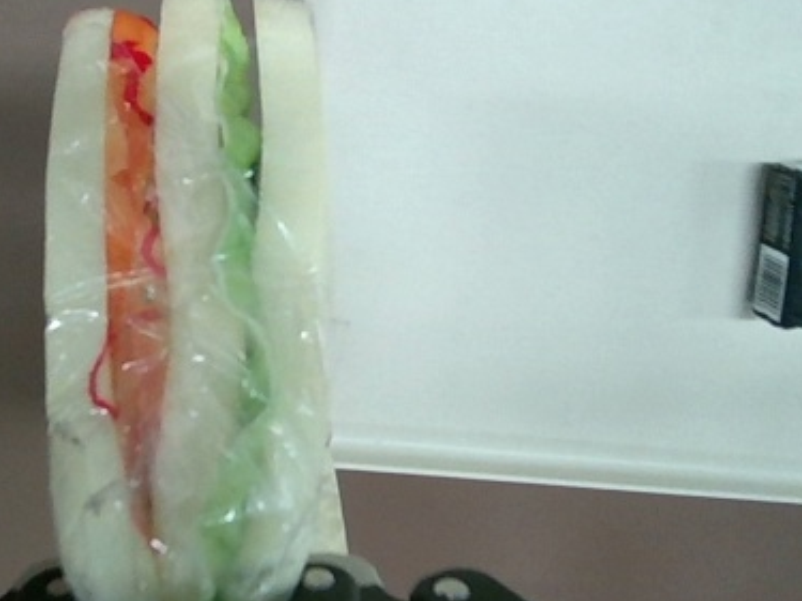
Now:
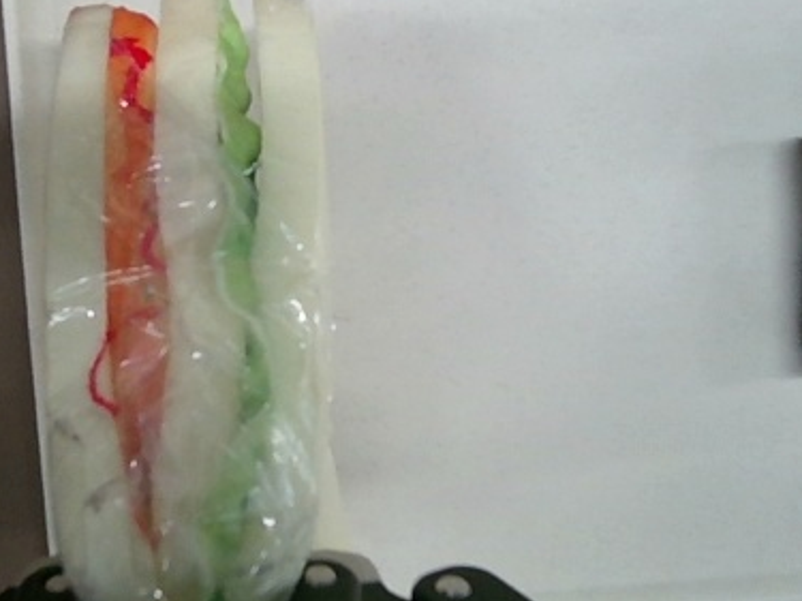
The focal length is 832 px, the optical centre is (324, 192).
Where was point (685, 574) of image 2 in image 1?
[648, 439]
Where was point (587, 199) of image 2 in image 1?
[622, 182]
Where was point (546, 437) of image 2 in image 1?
[573, 332]
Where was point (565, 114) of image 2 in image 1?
[617, 126]
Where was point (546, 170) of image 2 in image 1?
[600, 159]
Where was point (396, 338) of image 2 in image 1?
[489, 253]
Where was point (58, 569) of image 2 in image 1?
on the gripper
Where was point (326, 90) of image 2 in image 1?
[473, 90]
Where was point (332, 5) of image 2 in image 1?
[486, 38]
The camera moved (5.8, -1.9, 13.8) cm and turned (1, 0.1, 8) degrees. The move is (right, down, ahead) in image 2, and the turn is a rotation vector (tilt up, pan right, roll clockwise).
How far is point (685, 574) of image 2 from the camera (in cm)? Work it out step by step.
Match in image 1: (648, 439)
Lens distortion: small
Without the rotation = (648, 439) rotated by (-1, -0.1, -8) degrees = (680, 407)
Parallax in y = 407 - 574 = -167 px
Pixels from centre = 407 - 192 = 215 px
Depth = (focal length * move down - pixels from centre * move ahead) / parallax = (832 * (-1.9) - 215 * 13.8) / (-167) = (-1580.8 - 2967) / (-167) = -4547.8 / (-167) = 27.2 cm
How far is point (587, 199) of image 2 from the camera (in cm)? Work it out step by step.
Match in image 1: (622, 182)
Lens distortion: small
Without the rotation = (622, 182) rotated by (-1, -0.1, -8) degrees = (617, 155)
Parallax in y = 155 - 199 = -44 px
Pixels from centre = 155 - 192 = -37 px
Depth = (focal length * move down - pixels from centre * move ahead) / parallax = (832 * (-1.9) - (-37) * 13.8) / (-44) = (-1580.8 - (-510.6)) / (-44) = -1070.2 / (-44) = 24.3 cm
